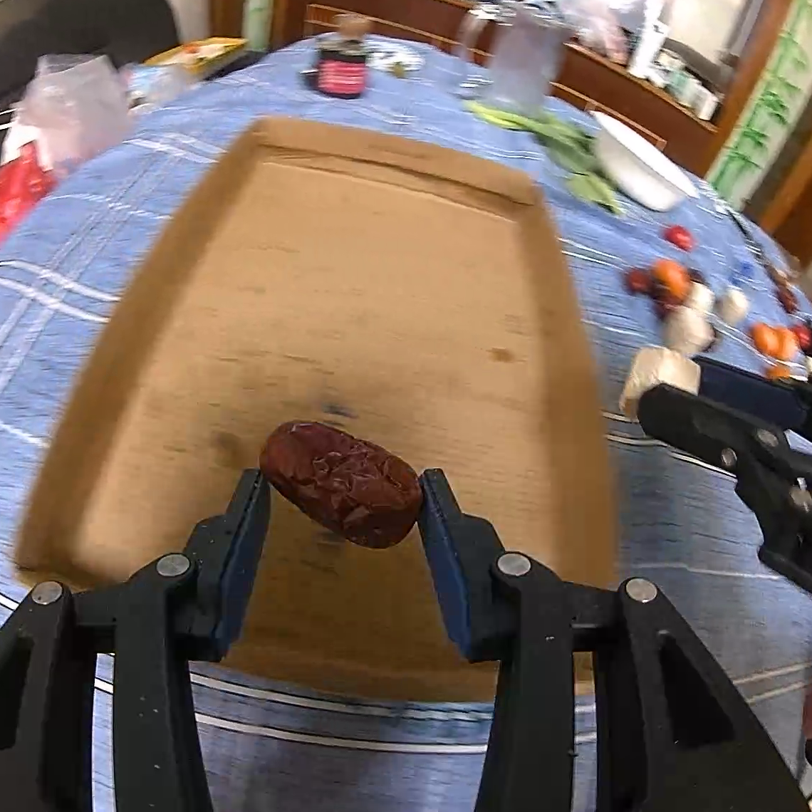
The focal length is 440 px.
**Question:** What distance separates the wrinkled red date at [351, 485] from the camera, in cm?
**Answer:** Roughly 10.5 cm from the viewpoint.

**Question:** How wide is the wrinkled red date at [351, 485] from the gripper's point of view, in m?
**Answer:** roughly 0.024 m

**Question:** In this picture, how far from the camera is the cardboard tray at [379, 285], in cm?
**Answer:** About 23.5 cm from the camera.

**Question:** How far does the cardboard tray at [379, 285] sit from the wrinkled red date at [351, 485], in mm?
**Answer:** Roughly 150 mm.

